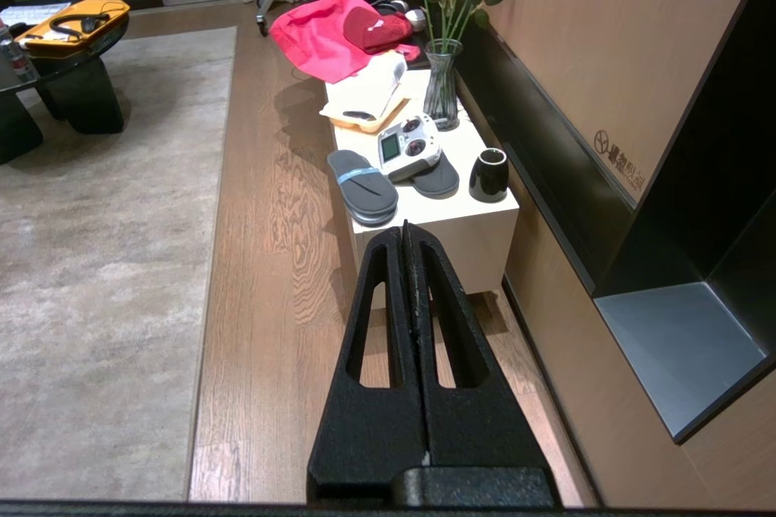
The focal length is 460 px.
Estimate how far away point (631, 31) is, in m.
0.71
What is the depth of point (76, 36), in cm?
174.9
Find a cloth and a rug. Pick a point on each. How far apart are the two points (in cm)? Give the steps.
Cloth: at (374, 31), depth ~ 157.7 cm
Rug: at (58, 241), depth ~ 165.4 cm
Difference in the image plane ~ 134.5 cm
Depth difference = 165.4 - 157.7 = 7.7 cm
Straight-line distance = sqrt(difference in the image plane**2 + depth difference**2) = sqrt(134.5**2 + 7.7**2) = 134.7 cm
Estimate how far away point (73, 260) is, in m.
1.58
